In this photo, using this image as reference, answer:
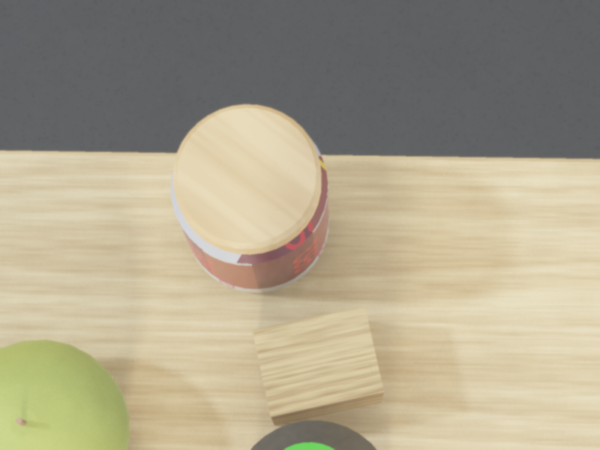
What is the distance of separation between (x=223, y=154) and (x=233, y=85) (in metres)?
0.743

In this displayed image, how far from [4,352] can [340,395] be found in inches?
5.55

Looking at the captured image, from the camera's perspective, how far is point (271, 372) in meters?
0.698

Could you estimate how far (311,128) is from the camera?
1.391 m

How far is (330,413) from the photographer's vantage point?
2.420ft

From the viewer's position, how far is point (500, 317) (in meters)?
0.745

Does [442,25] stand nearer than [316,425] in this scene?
No

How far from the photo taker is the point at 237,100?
1.397 m

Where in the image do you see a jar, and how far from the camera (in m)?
(251, 197), 0.659 m

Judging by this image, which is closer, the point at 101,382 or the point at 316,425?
the point at 316,425

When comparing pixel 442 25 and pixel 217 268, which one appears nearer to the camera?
pixel 217 268

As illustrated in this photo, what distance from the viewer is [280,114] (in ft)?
2.186

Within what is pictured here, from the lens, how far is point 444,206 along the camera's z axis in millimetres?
756

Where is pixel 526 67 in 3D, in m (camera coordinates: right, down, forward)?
(0.190, -0.132, 1.398)

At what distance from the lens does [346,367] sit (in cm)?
69.8

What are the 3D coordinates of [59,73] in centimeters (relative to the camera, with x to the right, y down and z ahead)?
(-20.3, -12.8, 140.6)

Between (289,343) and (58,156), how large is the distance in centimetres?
14.8

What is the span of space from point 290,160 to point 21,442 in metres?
0.156
